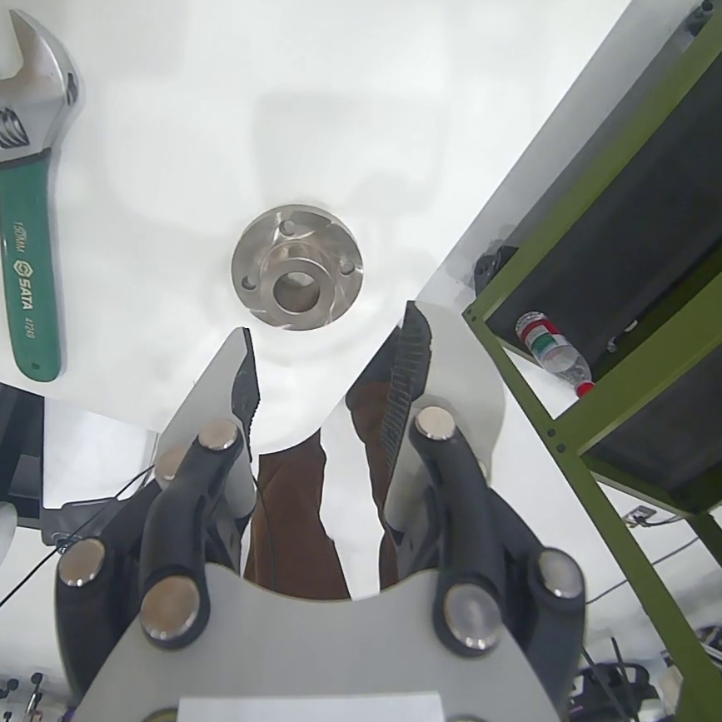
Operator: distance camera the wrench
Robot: Roughly 0.133m.
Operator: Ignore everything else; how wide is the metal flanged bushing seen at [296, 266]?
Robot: Roughly 0.053m.
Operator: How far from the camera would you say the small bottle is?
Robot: Roughly 0.738m.
